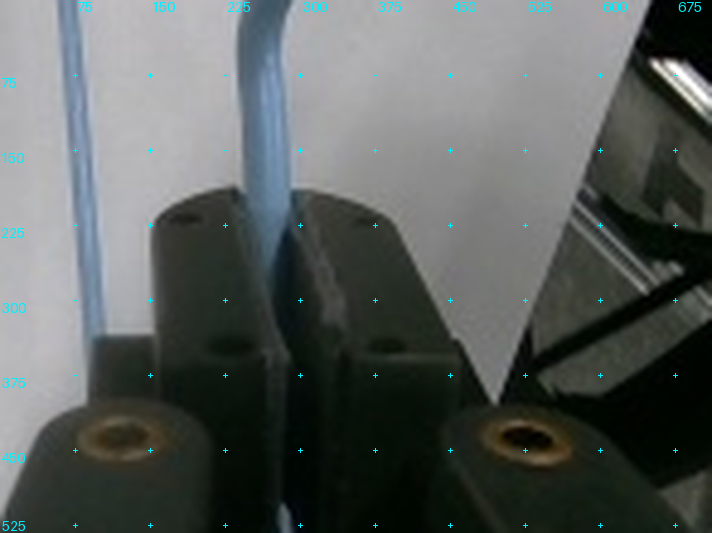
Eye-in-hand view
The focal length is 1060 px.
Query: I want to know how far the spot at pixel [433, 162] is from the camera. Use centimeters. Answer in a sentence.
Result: The depth is 35.9 centimetres.
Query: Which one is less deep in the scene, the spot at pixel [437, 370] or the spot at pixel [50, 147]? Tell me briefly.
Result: Looks like the spot at pixel [437, 370].
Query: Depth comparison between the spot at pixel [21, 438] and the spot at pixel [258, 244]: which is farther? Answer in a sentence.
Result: The spot at pixel [21, 438] is further.
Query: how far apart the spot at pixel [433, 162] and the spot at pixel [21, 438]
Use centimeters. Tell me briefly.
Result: Best guess: 17.8 centimetres.
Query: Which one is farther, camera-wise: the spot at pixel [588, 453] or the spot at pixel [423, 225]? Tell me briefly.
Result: Looks like the spot at pixel [423, 225].
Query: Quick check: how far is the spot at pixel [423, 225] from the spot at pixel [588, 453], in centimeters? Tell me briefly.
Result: roughly 26.3 centimetres
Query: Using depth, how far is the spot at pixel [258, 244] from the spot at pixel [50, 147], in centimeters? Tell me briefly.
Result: 17.1 centimetres or so.
